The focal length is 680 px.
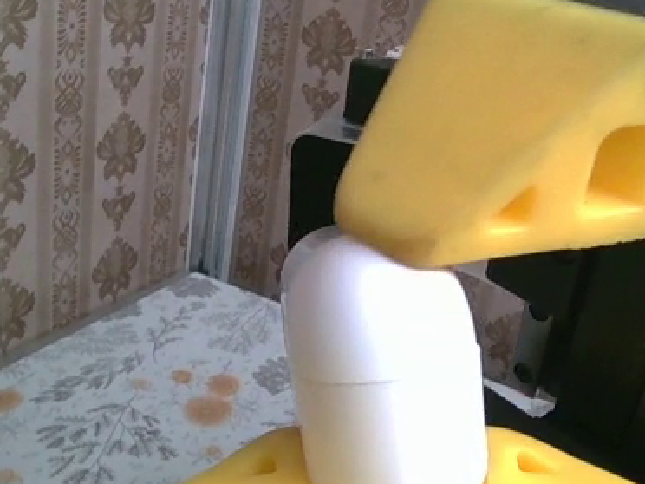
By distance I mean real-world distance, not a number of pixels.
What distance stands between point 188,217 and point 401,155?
0.801 m

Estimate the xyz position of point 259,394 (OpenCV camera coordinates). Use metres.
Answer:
(-0.056, 0.137, 0.620)

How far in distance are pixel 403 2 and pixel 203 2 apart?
0.223 m

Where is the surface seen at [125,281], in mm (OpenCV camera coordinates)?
(-220, 45, 786)

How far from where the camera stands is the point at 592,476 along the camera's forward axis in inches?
2.89

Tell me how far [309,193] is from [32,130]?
496 millimetres

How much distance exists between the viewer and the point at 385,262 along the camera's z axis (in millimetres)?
71

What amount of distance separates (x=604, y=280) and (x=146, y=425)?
48.5cm

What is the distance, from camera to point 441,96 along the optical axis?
7.6cm

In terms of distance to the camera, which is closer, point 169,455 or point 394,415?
point 394,415

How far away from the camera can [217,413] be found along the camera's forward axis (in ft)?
1.920

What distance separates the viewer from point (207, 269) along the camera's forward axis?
0.877 metres

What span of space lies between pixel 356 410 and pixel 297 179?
0.125 meters

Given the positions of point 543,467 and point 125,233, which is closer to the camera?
point 543,467

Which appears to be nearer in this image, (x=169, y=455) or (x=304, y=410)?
(x=304, y=410)

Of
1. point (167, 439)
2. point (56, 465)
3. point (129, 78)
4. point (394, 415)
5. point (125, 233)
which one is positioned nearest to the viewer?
point (394, 415)

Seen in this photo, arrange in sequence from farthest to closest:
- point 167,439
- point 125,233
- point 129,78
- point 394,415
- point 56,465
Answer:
point 125,233, point 129,78, point 167,439, point 56,465, point 394,415

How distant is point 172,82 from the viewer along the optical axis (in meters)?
0.751

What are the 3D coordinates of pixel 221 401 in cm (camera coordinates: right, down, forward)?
(-8.7, 13.8, 60.2)

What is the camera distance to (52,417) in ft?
1.819

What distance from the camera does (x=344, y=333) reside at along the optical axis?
0.068m

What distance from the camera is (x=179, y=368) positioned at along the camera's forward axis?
638 millimetres

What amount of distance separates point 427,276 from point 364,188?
12mm
